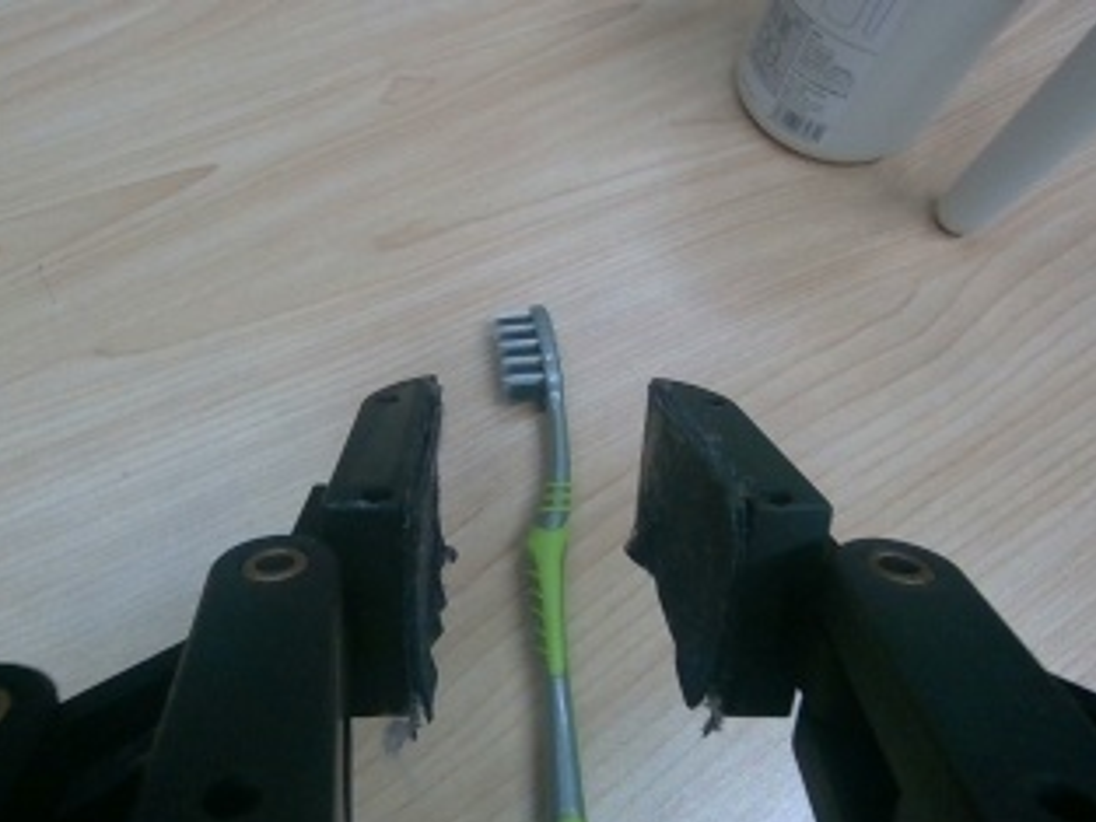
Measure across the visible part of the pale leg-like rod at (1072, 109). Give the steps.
Physical span ≈ 1.8 cm
Endpoints: (1048, 80), (1091, 130)
Span in pixels = sqrt((1091 - 1048)^2 + (130 - 80)^2) = 66 px
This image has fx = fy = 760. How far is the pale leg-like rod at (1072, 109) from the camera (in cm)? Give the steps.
Depth = focal length * physical span / span in pixels = 760 * 1.8 / 66 = 20.7 cm
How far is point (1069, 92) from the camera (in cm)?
20.6
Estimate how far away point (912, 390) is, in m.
0.23
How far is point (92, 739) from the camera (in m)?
0.06
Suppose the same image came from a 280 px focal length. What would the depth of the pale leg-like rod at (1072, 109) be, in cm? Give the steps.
Depth = focal length * physical span / span in pixels = 280 * 1.8 / 66 = 7.6 cm
